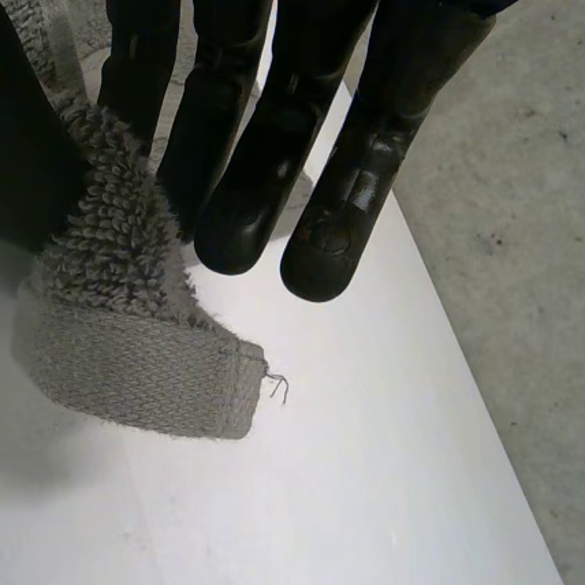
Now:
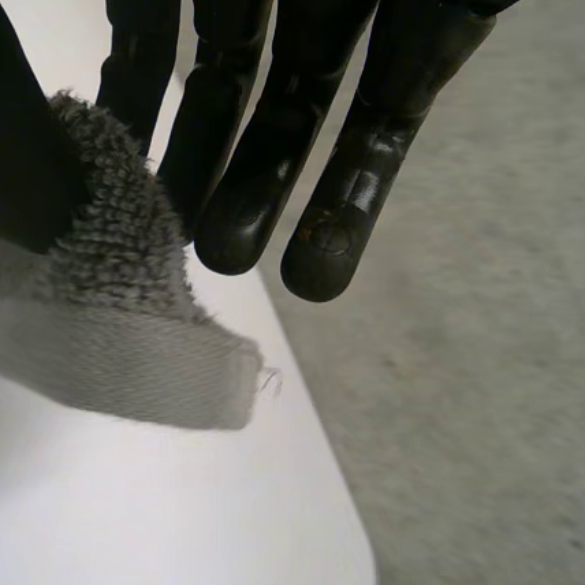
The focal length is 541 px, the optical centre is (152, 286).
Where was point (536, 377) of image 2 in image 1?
out of view
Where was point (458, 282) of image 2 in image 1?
out of view
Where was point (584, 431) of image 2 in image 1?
out of view
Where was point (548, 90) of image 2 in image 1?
out of view
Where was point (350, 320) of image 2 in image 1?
[564, 361]
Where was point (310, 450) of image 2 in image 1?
[517, 516]
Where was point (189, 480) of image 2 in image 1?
[427, 551]
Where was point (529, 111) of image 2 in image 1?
out of view
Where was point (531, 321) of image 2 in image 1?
out of view
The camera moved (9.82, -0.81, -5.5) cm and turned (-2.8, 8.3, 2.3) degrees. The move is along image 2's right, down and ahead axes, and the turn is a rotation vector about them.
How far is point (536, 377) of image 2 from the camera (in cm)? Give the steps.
Match in image 1: out of view, so can't triangulate
Estimated depth ≈ 56.2 cm
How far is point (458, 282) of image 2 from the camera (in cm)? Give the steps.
Match in image 1: out of view, so can't triangulate
Estimated depth ≈ 59.1 cm
